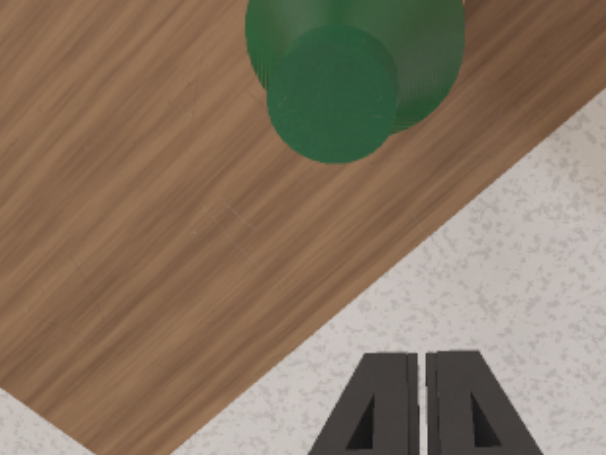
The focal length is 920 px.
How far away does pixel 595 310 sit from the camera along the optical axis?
42.2 cm

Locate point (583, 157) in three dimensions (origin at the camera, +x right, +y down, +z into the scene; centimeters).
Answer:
(12.1, -3.0, 38.7)

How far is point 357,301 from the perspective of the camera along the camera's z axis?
439mm

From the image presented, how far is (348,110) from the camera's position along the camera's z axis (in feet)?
0.69

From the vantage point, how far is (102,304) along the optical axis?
0.46 m

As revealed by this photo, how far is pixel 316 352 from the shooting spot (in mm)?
456

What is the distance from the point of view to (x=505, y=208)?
404 mm

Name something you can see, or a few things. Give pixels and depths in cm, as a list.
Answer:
- bottle (359, 16): 22.2 cm

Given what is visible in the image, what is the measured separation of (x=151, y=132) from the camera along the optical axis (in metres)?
0.41

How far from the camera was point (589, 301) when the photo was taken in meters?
0.42
